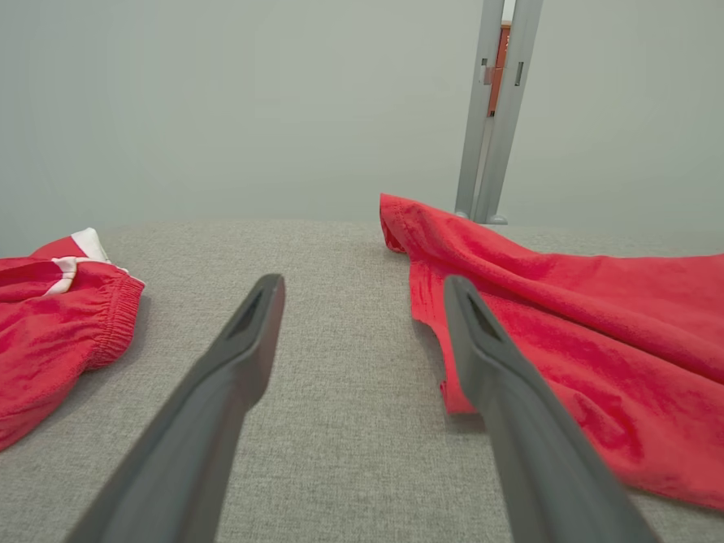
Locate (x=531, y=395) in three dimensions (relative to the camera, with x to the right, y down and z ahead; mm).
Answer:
(30, 22, 72)

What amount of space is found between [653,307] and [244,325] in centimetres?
31.3

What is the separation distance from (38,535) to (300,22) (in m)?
0.657

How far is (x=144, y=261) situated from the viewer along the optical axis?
356 millimetres

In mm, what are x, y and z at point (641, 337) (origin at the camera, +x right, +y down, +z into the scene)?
(167, 40, 239)

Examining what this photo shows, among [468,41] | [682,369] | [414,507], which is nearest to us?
[414,507]

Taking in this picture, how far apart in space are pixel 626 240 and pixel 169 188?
2.391 feet

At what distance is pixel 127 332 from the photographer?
0.243 meters

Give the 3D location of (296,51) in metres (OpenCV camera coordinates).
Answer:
(-0.102, -0.346, 0.613)

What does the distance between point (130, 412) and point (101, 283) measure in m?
0.108

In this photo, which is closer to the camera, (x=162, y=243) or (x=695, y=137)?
(x=162, y=243)

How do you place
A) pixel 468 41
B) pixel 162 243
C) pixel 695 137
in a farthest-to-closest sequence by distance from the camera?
pixel 695 137, pixel 468 41, pixel 162 243

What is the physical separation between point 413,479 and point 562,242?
0.301 metres

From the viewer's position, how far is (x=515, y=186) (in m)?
0.716

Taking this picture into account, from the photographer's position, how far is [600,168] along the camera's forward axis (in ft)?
2.266

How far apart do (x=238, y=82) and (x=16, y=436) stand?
0.593 metres

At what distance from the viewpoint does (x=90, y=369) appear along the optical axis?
0.244 meters

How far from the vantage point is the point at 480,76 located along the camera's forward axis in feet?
2.061

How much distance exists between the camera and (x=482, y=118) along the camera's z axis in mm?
663

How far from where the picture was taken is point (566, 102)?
0.635 metres

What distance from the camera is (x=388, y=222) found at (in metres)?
0.332

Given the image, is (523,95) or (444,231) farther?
(523,95)

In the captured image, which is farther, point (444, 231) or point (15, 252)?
point (15, 252)
